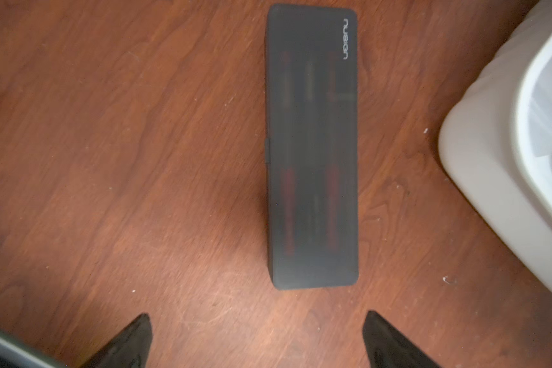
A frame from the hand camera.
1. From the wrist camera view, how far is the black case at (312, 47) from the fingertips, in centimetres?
approx 18.0 centimetres
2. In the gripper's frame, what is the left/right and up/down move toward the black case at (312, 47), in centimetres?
right 4.1 centimetres, then up 11.0 centimetres
